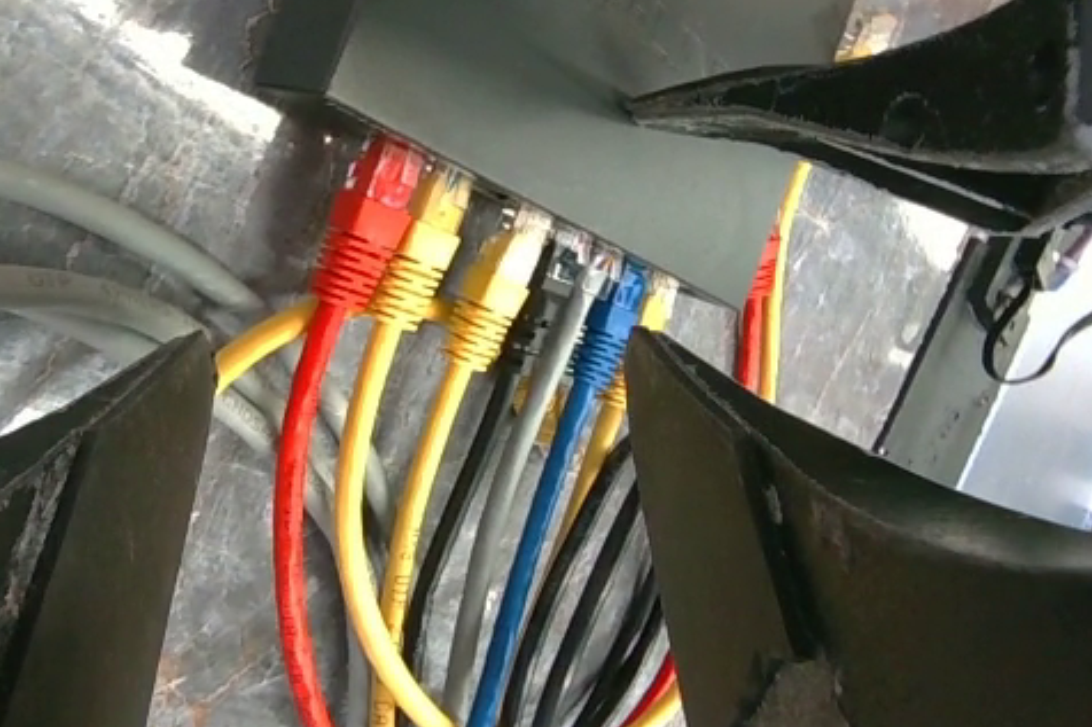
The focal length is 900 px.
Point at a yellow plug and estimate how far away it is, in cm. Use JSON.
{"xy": [441, 198], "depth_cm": 18.4}
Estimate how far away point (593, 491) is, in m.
0.241
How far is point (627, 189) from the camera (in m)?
0.212
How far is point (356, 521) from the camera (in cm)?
19.2
